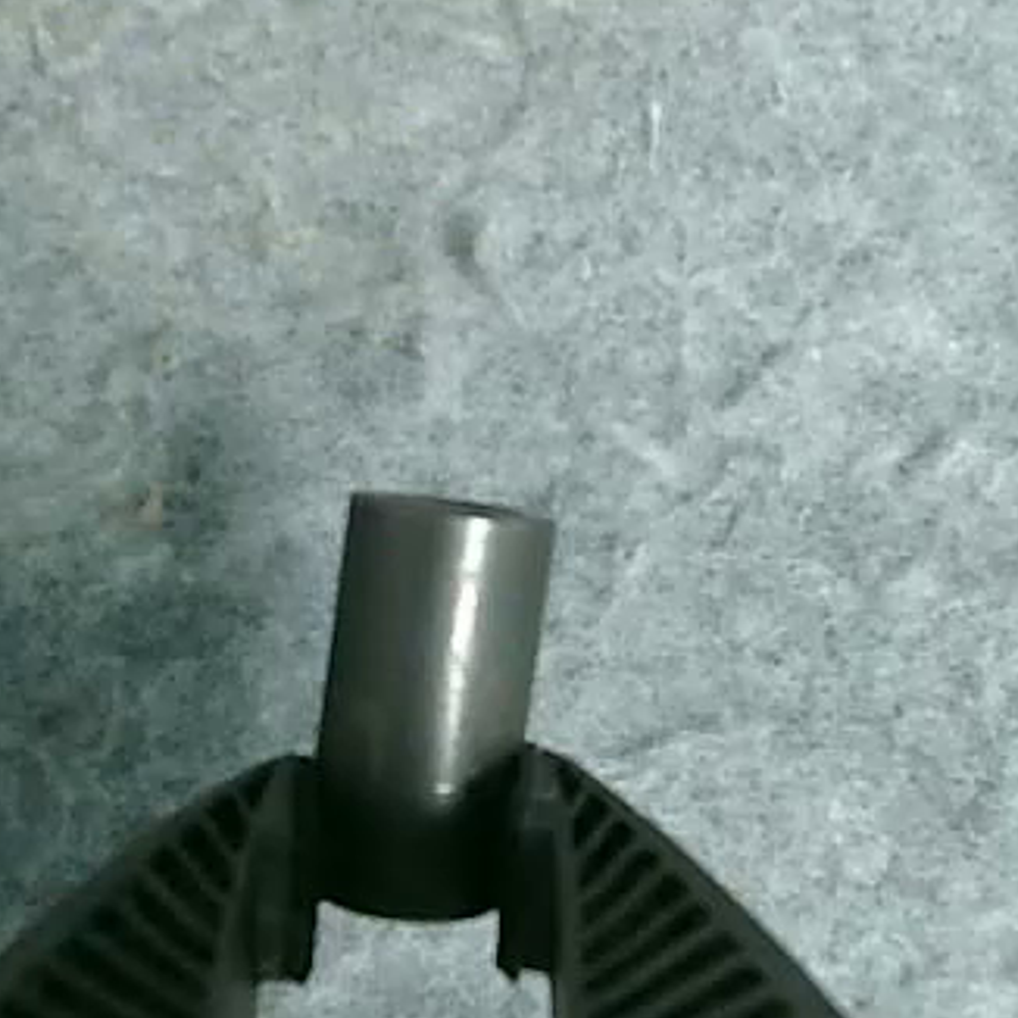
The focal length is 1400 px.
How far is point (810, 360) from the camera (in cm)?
20.5
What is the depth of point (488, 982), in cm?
16.9
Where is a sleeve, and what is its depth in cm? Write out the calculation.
Location: (444, 641)
Endpoints: (396, 915), (455, 501)
Apparent size = √((455 - 396)² + (915 - 501)²) = 418 px
Actual size ≈ 3.7 cm
Depth = focal length · actual size / apparent size = 1400 · 3.7 / 418 = 12.4 cm
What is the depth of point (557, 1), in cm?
21.9
